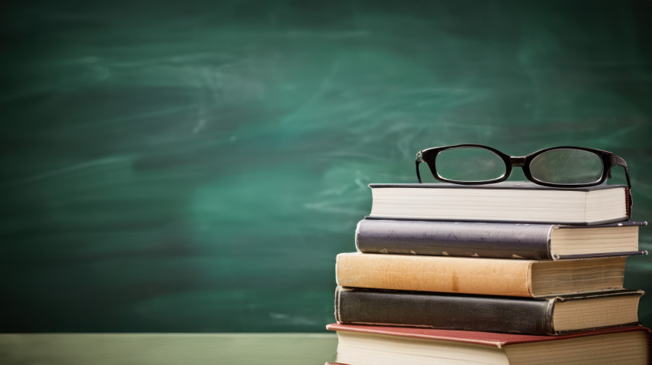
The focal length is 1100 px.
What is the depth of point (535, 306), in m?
0.69
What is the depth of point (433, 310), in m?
0.72
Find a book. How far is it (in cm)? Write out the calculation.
Pixel: (487, 310)
Opposite edges: (335, 307), (637, 312)
Apparent size = sqrt((637 - 335)**2 + (312 - 307)**2) = 302 px
Physical size ~ 19.7 cm
Depth = focal length * physical size / apparent size = 1100 * 19.7 / 302 = 71.8 cm
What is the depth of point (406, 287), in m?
0.73
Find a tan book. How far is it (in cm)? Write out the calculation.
Pixel: (479, 275)
Opposite edges: (336, 268), (624, 275)
Apparent size = sqrt((624 - 336)**2 + (275 - 268)**2) = 288 px
Physical size ~ 18.8 cm
Depth = focal length * physical size / apparent size = 1100 * 18.8 / 288 = 71.8 cm
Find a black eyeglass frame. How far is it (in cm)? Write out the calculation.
Pixel: (524, 164)
Opposite edges: (415, 162), (628, 169)
Apparent size = sqrt((628 - 415)**2 + (169 - 162)**2) = 213 px
Physical size ~ 14.2 cm
Depth = focal length * physical size / apparent size = 1100 * 14.2 / 213 = 73.3 cm
